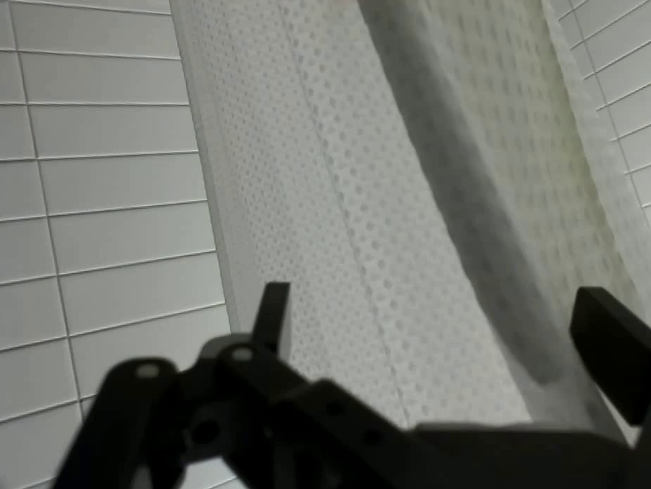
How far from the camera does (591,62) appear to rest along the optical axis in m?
1.052

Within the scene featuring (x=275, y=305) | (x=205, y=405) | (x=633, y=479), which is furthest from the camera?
(x=275, y=305)

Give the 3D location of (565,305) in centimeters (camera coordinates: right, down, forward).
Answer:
(7.2, 1.8, 15.2)

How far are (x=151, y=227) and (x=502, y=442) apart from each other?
641 mm

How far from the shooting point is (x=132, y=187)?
2.209 feet

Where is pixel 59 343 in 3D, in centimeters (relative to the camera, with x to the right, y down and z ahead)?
(-30.5, 11.4, 59.8)

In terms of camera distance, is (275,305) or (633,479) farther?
(275,305)

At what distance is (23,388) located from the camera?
1.878 ft

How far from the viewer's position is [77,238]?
0.627 meters

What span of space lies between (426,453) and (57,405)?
0.618 meters

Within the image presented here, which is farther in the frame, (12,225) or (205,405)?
(12,225)

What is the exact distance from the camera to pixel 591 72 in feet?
3.458

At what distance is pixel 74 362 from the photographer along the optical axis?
60.2 cm

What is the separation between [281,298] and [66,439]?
561mm

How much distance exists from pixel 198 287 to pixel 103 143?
221 mm

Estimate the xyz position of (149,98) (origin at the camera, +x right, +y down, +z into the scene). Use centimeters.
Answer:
(-24.2, -20.1, 71.7)

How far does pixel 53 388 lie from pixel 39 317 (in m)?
0.081

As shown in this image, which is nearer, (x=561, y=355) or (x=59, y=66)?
(x=561, y=355)

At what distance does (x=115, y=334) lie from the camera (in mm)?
629

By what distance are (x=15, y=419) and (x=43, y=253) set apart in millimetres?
183

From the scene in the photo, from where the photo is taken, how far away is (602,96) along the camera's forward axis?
104.0cm

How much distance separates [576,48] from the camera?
107.5cm

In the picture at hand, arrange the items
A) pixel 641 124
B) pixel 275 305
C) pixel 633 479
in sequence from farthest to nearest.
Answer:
pixel 641 124 → pixel 275 305 → pixel 633 479
